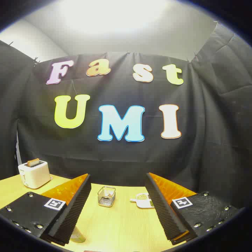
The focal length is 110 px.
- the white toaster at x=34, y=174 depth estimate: 44.7 cm
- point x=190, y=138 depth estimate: 79.4 cm
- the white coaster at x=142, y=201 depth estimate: 47.7 cm
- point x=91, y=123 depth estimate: 82.2 cm
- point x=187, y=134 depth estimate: 80.0 cm
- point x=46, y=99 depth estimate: 84.7 cm
